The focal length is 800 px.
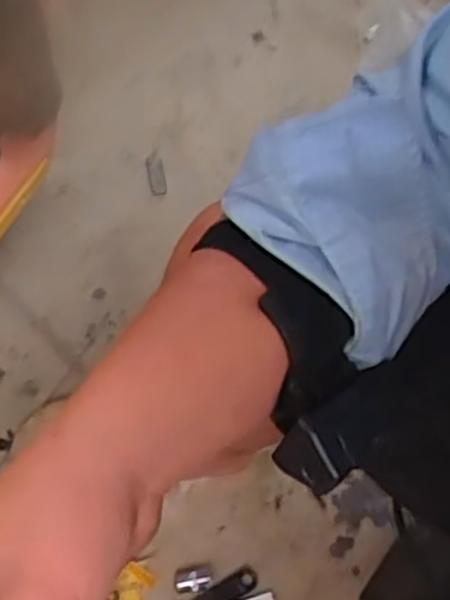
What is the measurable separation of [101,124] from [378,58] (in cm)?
51.8

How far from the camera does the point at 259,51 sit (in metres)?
1.393

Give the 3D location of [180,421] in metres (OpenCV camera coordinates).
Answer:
(-0.018, 0.048, 0.316)

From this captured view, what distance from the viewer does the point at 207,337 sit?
323 mm

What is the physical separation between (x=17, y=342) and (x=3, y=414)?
0.344ft

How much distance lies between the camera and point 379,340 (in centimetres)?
36.8

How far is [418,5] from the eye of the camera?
1.484 metres

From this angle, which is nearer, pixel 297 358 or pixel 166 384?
pixel 166 384

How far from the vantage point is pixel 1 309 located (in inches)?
40.73

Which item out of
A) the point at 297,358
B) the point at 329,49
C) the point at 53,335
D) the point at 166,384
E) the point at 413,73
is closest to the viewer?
the point at 166,384

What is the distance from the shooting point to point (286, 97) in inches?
53.33

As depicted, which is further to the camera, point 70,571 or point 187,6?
point 187,6

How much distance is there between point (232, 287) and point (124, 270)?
0.770 metres

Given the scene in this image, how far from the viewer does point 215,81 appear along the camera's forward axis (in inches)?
54.66

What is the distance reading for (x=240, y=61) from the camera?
1376 mm

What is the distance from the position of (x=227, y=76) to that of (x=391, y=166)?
3.591 ft

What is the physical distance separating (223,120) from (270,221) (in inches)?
38.81

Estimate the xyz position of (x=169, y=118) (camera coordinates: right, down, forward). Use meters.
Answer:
(-0.091, -0.297, 1.299)

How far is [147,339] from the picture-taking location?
320mm

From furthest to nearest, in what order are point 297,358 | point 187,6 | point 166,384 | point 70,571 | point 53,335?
point 187,6 > point 53,335 > point 297,358 > point 166,384 > point 70,571

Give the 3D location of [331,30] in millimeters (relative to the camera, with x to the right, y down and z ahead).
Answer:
(188, -478, 1433)
